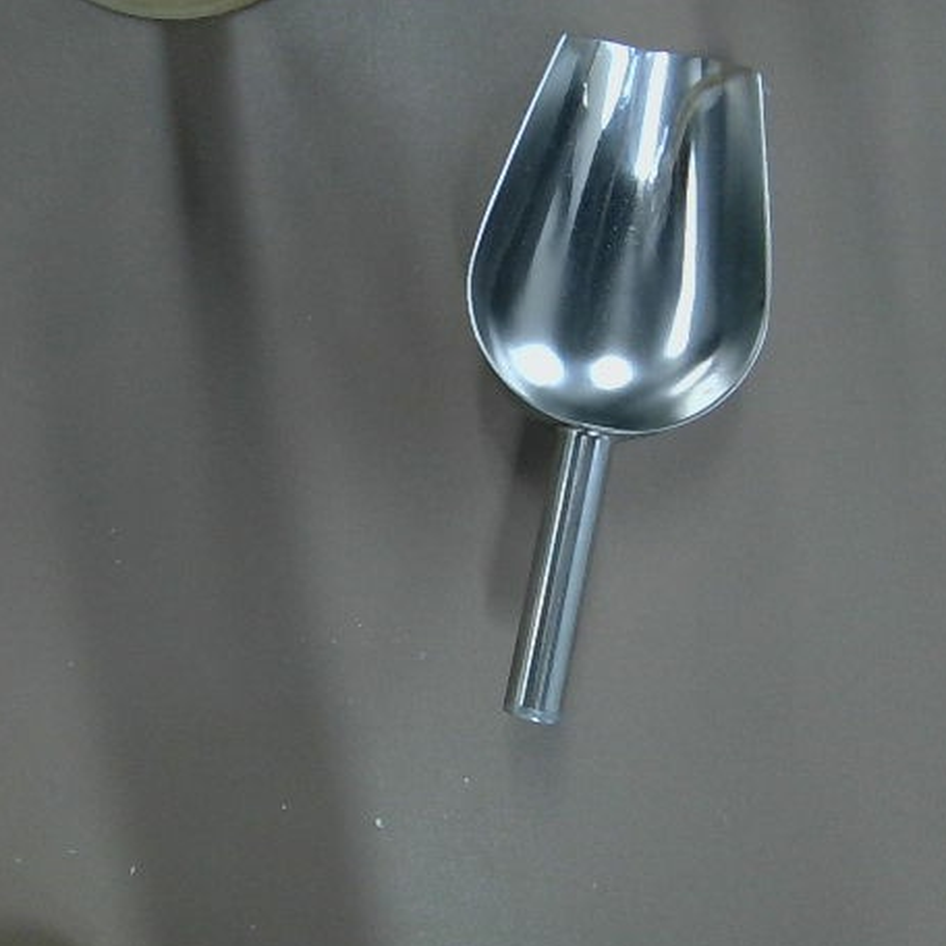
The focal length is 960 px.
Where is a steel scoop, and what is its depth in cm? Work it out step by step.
Location: (627, 266)
Edge pixels: (501, 378), (745, 378)
Apparent span = 745 − 501 = 244 px
Physical span ≈ 7.7 cm
Depth = focal length × physical span / apparent span = 960 × 7.7 / 244 = 30.3 cm
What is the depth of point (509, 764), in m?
0.356
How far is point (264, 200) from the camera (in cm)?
35.7
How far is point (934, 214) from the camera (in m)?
0.338
